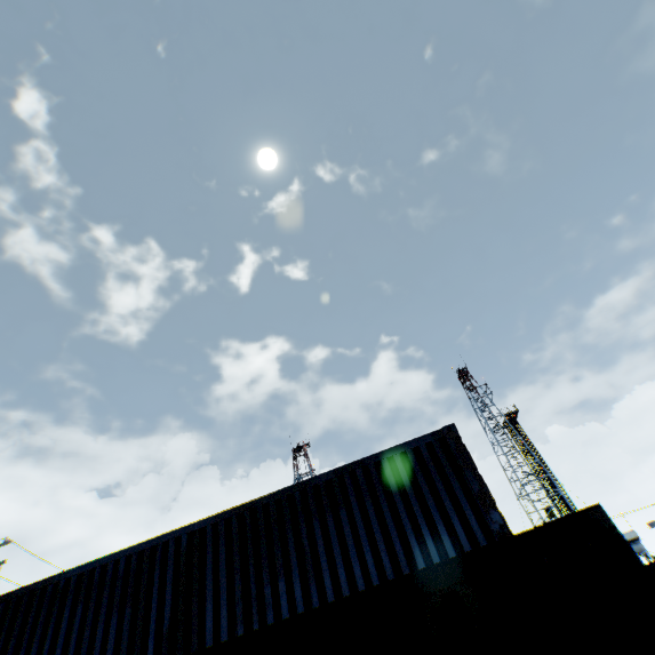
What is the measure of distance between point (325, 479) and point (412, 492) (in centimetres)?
191

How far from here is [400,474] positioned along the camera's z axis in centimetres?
755

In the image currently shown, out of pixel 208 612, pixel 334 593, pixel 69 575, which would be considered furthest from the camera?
pixel 69 575

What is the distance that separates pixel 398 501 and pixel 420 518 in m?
0.52

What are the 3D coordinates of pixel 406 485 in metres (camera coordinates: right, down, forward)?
(1.67, 3.46, 7.37)

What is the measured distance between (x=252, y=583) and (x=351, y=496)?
2516 mm

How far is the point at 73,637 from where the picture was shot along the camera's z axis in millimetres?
7364

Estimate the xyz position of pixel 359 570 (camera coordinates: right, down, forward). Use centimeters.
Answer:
(63, 472, 661)

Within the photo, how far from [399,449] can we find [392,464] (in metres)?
0.35

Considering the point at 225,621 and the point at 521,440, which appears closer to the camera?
the point at 225,621

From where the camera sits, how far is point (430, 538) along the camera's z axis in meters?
6.60

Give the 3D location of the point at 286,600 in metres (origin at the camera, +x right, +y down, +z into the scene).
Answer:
(-0.74, 5.29, 6.65)

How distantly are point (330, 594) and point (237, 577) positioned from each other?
199 cm

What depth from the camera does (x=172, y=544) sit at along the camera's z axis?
26.4 feet

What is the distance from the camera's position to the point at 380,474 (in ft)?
25.2

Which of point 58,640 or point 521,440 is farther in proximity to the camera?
point 521,440

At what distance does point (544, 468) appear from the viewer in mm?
45829

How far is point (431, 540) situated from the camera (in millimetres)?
6581

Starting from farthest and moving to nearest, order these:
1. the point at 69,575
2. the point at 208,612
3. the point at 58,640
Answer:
the point at 69,575, the point at 58,640, the point at 208,612

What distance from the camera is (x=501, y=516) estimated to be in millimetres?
6451

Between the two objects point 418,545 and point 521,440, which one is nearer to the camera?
point 418,545

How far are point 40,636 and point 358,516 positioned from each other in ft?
23.3

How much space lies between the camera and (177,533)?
815 cm
